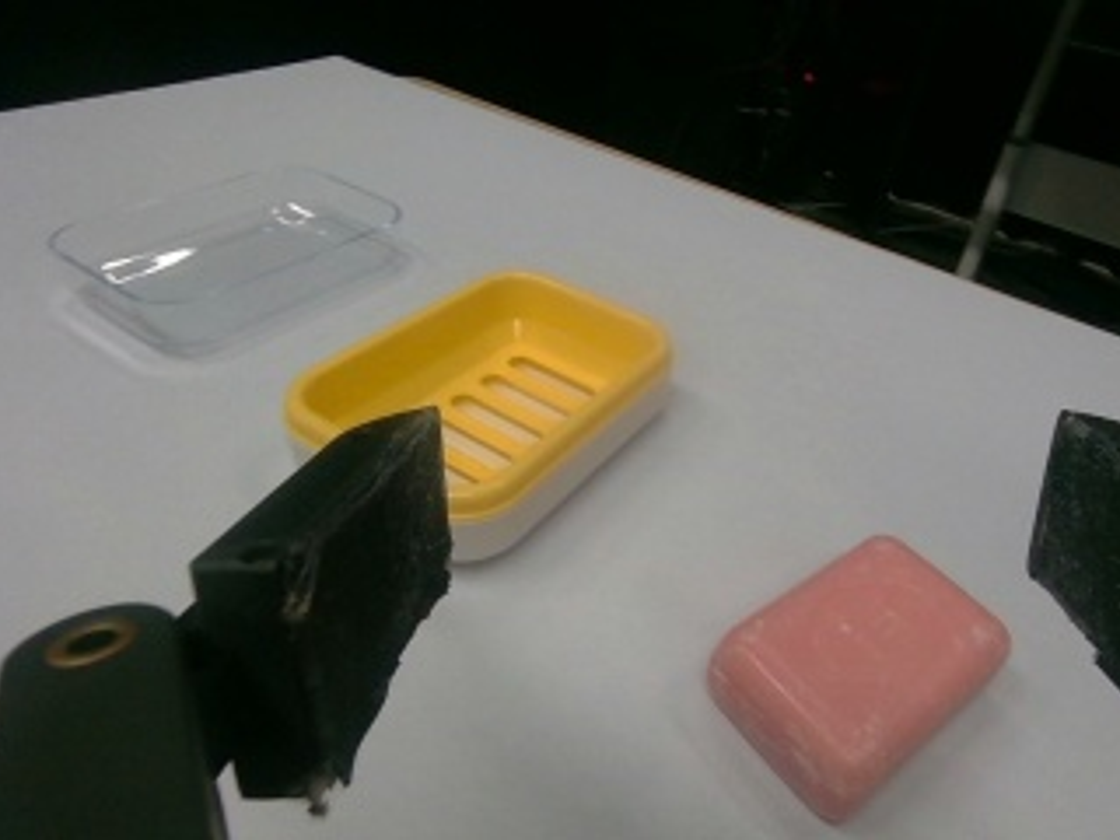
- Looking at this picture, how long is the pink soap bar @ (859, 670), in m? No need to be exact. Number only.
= 0.08
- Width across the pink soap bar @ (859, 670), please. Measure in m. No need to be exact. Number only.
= 0.05
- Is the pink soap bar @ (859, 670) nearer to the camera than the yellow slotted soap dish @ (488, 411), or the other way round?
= pink soap bar
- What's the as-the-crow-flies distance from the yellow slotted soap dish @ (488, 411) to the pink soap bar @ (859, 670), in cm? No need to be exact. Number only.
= 17
